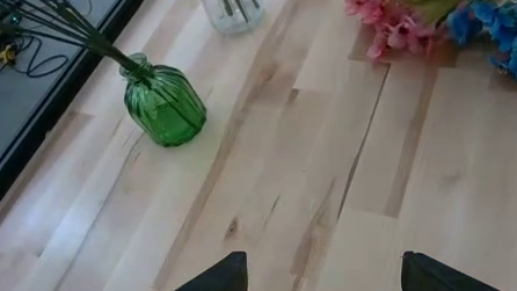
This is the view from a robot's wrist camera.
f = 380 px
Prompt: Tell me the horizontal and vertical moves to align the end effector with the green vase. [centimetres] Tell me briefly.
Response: 12.7 centimetres to the left and 2.3 centimetres up should do it.

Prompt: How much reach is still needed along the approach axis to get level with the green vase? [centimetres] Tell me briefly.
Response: Something like 25.3 centimetres.

